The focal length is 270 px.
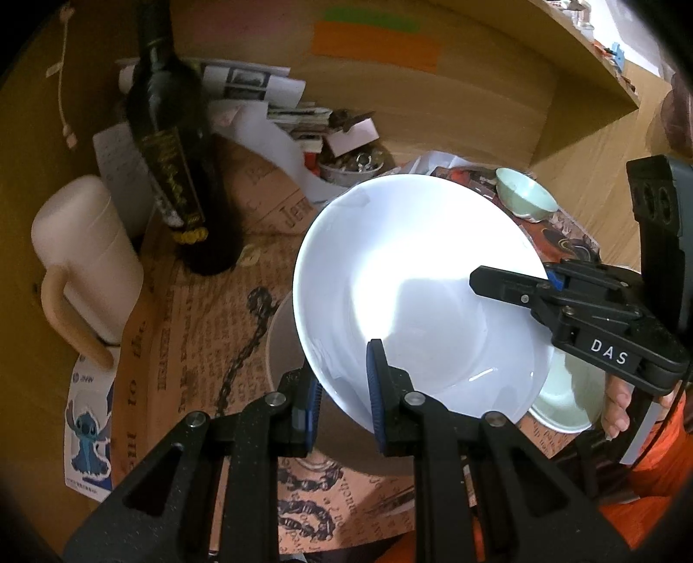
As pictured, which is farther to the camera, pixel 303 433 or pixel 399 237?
pixel 399 237

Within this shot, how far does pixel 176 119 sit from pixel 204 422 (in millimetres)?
203

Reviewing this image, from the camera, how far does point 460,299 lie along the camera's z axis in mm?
164

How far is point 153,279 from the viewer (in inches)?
8.49

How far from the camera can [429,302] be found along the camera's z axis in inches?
6.41

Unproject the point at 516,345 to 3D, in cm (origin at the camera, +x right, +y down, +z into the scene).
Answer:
(10.4, 4.1, 13.6)

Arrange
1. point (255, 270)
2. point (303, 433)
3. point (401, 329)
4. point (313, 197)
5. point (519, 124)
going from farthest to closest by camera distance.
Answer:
point (519, 124) > point (313, 197) > point (255, 270) > point (401, 329) > point (303, 433)

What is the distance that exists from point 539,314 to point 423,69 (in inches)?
16.75

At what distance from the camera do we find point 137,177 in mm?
209

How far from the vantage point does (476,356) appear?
14.9 centimetres

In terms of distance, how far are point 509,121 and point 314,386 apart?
604mm

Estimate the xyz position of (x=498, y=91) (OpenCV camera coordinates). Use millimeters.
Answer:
(296, -364, 357)

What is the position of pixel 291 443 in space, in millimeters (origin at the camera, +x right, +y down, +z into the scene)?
(-16, 47, 65)

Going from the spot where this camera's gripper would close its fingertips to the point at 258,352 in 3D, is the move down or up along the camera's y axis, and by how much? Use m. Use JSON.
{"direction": "down", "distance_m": 0.024}

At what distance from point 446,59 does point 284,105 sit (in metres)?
0.302

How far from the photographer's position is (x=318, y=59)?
0.297m

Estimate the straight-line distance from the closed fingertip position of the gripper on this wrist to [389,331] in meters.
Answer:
0.033

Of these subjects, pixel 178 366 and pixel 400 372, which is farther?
pixel 178 366

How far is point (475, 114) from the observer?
0.399 meters

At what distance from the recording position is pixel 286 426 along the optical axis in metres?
0.071

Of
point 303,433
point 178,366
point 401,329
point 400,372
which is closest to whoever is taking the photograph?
point 303,433

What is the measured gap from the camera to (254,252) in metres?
0.276

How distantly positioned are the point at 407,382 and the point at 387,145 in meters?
0.444

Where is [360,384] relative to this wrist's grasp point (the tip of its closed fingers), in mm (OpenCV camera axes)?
(7, 16, -10)

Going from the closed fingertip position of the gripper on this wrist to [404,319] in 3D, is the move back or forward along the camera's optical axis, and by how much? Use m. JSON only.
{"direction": "forward", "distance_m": 0.026}

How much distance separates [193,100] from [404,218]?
18.9cm
